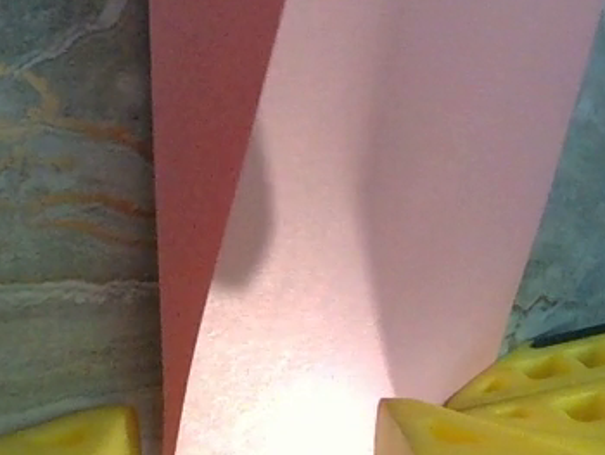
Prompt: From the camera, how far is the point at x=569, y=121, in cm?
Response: 16.3 centimetres

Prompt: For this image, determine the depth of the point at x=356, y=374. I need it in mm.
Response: 131 millimetres

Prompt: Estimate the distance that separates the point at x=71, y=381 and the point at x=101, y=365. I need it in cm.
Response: 0.4 centimetres

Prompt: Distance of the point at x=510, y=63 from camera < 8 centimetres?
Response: no

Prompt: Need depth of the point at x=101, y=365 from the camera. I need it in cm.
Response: 8.7 centimetres

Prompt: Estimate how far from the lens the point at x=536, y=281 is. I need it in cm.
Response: 17.6 centimetres

